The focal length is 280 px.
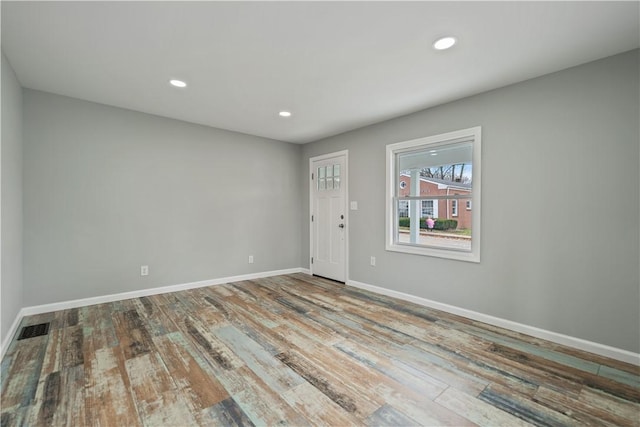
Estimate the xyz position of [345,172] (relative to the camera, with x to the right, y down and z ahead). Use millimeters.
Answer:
(415, -667, 4598)

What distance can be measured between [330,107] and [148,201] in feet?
8.99

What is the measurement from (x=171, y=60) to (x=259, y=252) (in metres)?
3.22

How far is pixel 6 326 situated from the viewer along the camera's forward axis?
2438mm

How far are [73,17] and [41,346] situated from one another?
2.61 meters

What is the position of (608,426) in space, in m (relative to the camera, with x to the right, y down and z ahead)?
(1.60, 1.18, 1.57)

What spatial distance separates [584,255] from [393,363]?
1.90 metres

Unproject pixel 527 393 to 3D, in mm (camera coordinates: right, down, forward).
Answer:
(1355, 1175, 1846)

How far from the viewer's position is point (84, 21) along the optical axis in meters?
1.95

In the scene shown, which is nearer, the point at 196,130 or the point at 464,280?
the point at 464,280

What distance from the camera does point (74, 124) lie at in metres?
3.35

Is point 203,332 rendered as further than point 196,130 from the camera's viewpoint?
No

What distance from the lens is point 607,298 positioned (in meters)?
2.32

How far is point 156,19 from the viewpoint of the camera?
1.93m

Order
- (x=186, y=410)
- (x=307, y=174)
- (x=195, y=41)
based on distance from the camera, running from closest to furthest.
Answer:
(x=186, y=410), (x=195, y=41), (x=307, y=174)

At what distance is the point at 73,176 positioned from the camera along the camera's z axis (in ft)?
11.0

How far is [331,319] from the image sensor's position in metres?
3.08

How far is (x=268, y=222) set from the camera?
507 centimetres

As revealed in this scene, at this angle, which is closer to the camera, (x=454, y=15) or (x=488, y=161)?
(x=454, y=15)

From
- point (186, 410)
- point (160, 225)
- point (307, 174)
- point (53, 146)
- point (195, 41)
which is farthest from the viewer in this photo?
point (307, 174)

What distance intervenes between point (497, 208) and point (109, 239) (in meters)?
4.57

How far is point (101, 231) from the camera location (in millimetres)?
3521

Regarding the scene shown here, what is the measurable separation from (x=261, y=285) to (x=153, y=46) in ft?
10.8
